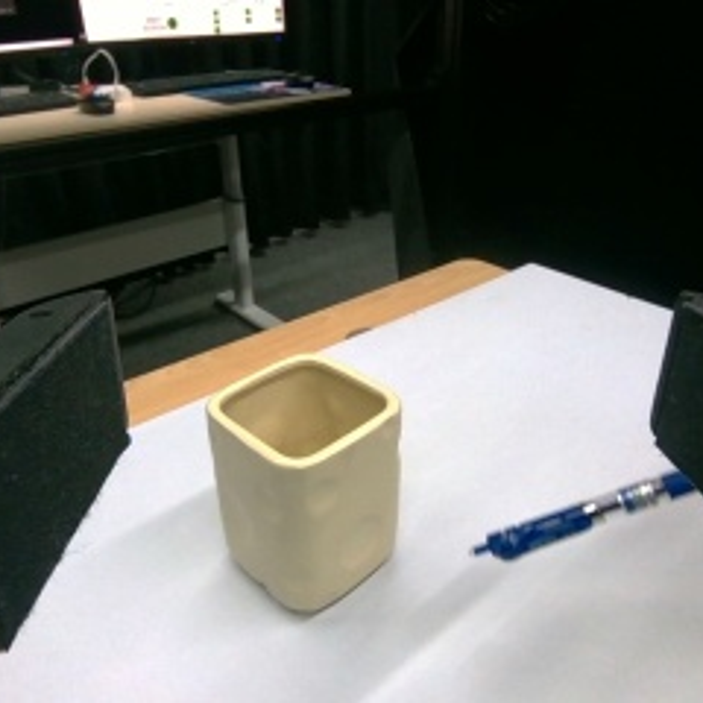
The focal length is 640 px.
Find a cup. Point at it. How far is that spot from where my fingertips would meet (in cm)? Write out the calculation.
Where the fingertips would meet: at (374, 324), depth: about 10.8 cm
Cup: at (306, 475), depth: about 28.6 cm
Ahead = object depth - fingertip depth = 28.6 - 10.8 = 17.8 cm
Right of the fingertips: about -2.3 cm
Down from the fingertips: about 6.0 cm
Straight-line distance = sqrt(ahead^2 + right^2 + down^2) = sqrt(17.8^2 + (-2.3)^2 + 6.0^2) = 18.9 cm
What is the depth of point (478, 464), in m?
0.45
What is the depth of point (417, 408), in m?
0.51
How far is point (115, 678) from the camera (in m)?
0.31
